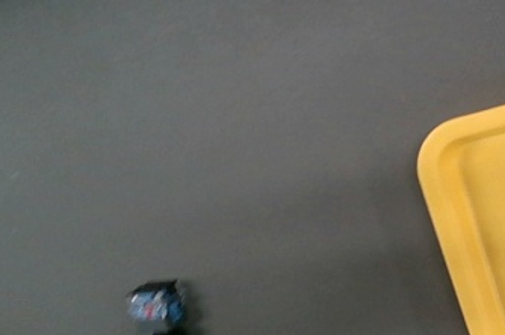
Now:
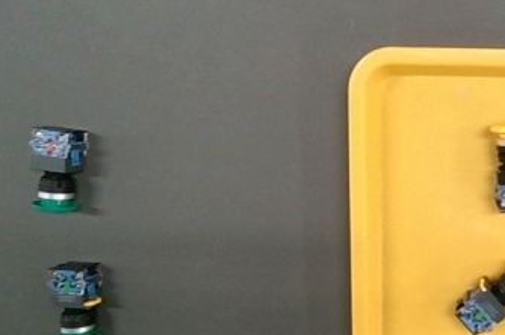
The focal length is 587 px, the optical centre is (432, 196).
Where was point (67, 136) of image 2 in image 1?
[159, 294]
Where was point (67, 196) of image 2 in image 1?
out of view
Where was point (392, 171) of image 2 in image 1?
[496, 248]
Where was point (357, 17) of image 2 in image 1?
[406, 88]
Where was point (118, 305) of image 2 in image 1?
out of view
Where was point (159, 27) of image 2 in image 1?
[208, 160]
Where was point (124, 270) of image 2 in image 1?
out of view
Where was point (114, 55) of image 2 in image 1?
[176, 199]
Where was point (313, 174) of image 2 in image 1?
[411, 270]
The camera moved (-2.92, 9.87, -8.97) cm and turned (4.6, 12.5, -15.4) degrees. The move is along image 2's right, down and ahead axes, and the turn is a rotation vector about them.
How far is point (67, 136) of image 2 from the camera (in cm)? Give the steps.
Same point in image 1: (159, 294)
Lens distortion: small
Corrected for the turn = (159, 294) rotated by (-4.6, -12.5, 15.4) degrees = (-48, 253)
Disparity in y = 253 - 136 = 117 px
Pixels from centre = 253 - 196 = 57 px
Depth = (focal length * move down - pixels from centre * move ahead) / disparity = (587 * 9.87 - 57 * (-8.97)) / 117 = (5793.69 - (-511.29)) / 117 = 6304.98 / 117 = 53.9 cm
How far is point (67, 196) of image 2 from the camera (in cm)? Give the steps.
Same point in image 1: out of view, so can't triangulate
Estimated depth ~ 54.5 cm
